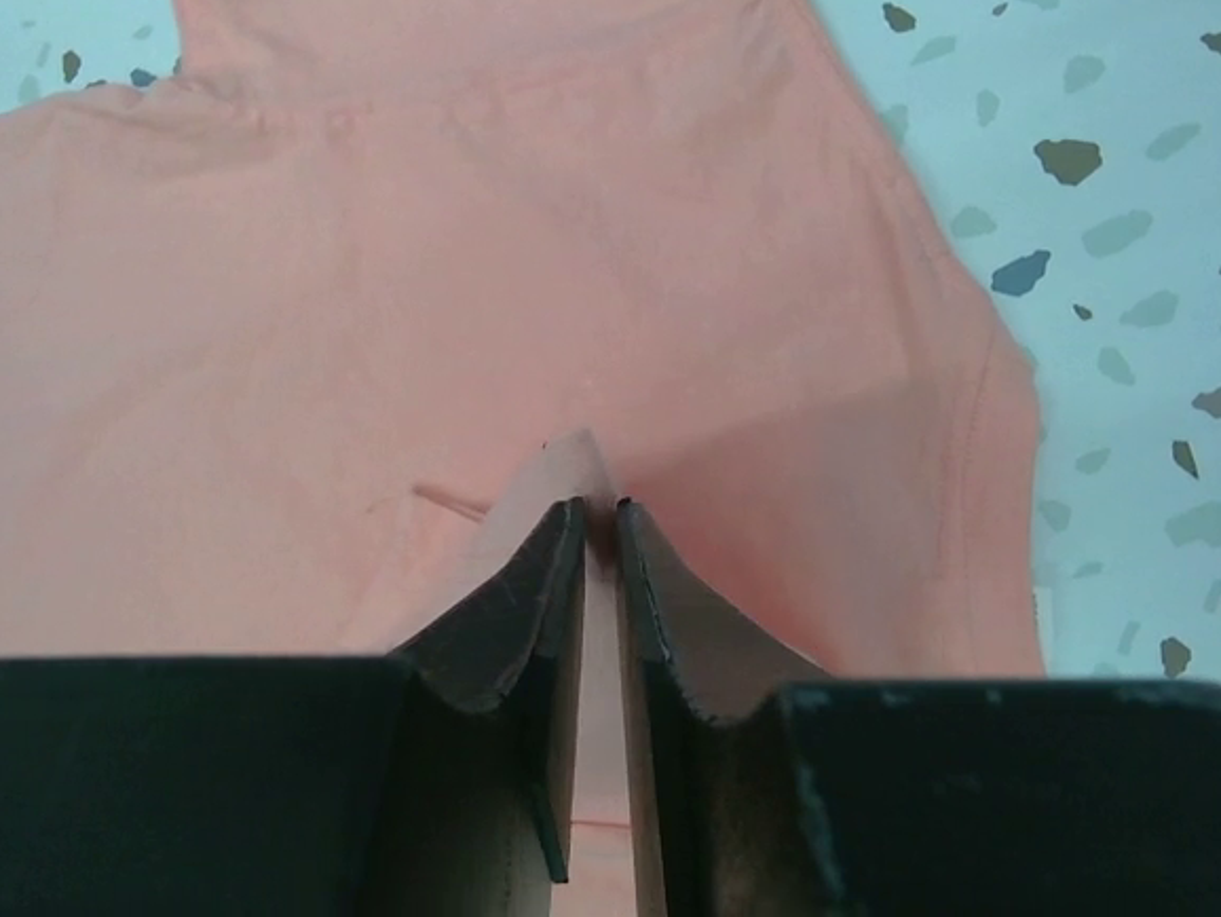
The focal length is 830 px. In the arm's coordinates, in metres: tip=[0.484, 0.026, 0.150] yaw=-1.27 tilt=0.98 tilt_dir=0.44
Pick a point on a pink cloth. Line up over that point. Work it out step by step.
Pink cloth: at (491, 178)
Spot straight below the gripper: (678, 511)
Offset right in the picture ~ -0.064 m
Offset up in the picture ~ 0.116 m
Picture right, in the arm's axes = (cos(yaw), sin(yaw)) = (cos(-1.27), sin(-1.27)) = (0.296, -0.955)
Picture up, in the arm's axes = (-sin(yaw), cos(yaw)) = (0.955, 0.296)
Move = offset right * picture right + offset up * picture up = -0.064 * (0.296, -0.955) + 0.116 * (0.955, 0.296) = (0.092, 0.095) m
Goal = tip + move = (0.484, 0.026) + (0.092, 0.095) = (0.576, 0.121) m
Distance to move = sqrt(0.092**2 + 0.095**2) = 0.132 m
Lined up before the move (within 0.02 m)? 0.132 >= 0.02, so no
